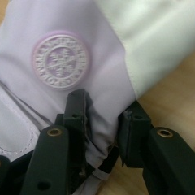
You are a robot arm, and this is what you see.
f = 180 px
Let's figure out how wide the round snowflake badge @ (60, 61) is. In meters, please. A rough figure will do.
roughly 0.03 m
Find the depth of the round snowflake badge @ (60, 61). In meters, please. A rough figure will do.
roughly 0.08 m
